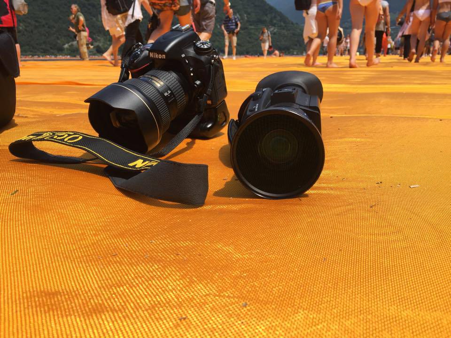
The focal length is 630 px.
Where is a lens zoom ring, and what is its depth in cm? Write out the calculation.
Location: (154, 99)
Opposite edges: (135, 78), (170, 122)
Size in pixels = √((170 − 135)² + (122 − 78)²) = 56 px
Real size ≈ 7.0 cm
Depth = focal length × real size / size in pixels = 630 × 7.0 / 56 = 78.8 cm
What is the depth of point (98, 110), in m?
0.79
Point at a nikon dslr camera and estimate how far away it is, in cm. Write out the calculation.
Location: (164, 94)
Opposite edges: (96, 130), (220, 61)
Size in pixels = √((220 − 96)² + (130 − 61)²) = 142 px
Real size ≈ 19.3 cm
Depth = focal length × real size / size in pixels = 630 × 19.3 / 142 = 85.6 cm
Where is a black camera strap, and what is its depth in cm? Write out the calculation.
Location: (124, 166)
Opposite edges: (14, 141), (207, 189)
Size in pixels = √((207 − 14)² + (189 − 141)²) = 199 px
Real size ≈ 21.9 cm
Depth = focal length × real size / size in pixels = 630 × 21.9 / 199 = 69.3 cm
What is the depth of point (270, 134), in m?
0.67
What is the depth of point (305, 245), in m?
0.57
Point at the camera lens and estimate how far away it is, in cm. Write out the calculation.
Location: (139, 108)
Opposite edges: (94, 128), (188, 87)
Size in pixels = √((188 − 94)² + (128 − 87)²) = 103 px
Real size ≈ 12.9 cm
Depth = focal length × real size / size in pixels = 630 × 12.9 / 103 = 78.9 cm
